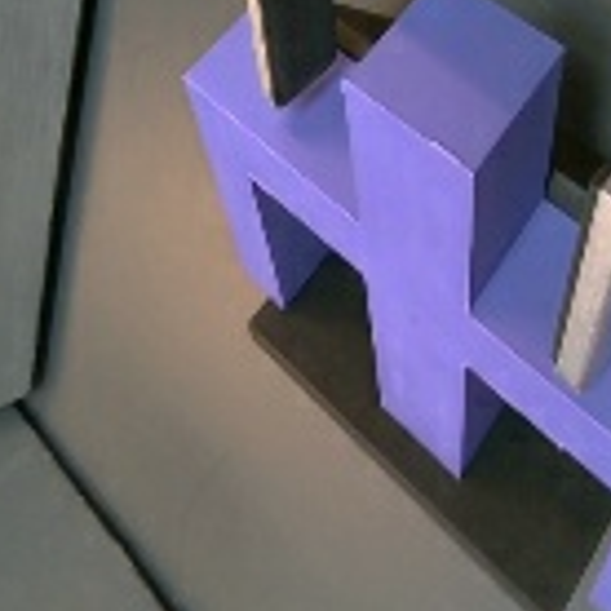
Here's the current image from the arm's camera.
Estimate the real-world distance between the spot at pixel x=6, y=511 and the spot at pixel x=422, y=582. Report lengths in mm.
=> That's roughly 237 millimeters.
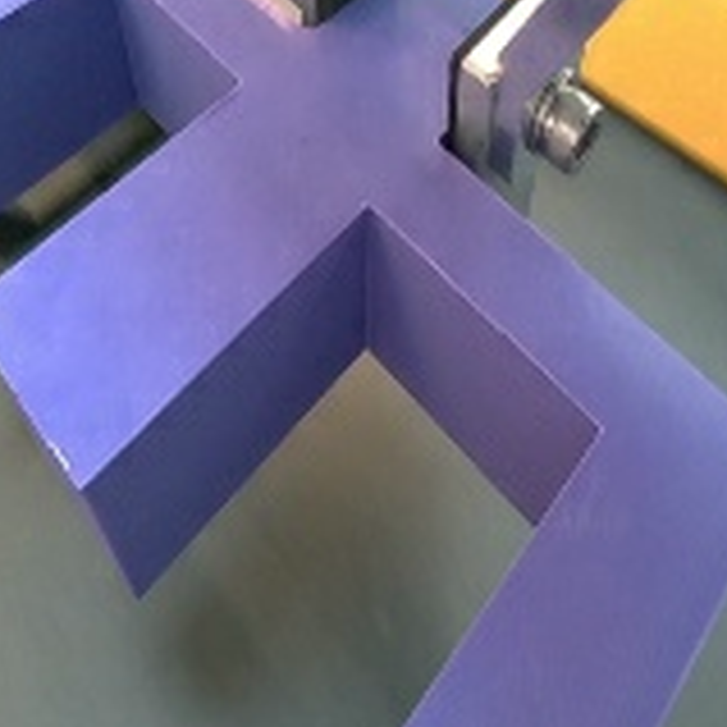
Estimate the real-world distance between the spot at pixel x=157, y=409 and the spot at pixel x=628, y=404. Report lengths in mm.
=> That's roughly 69 millimeters.
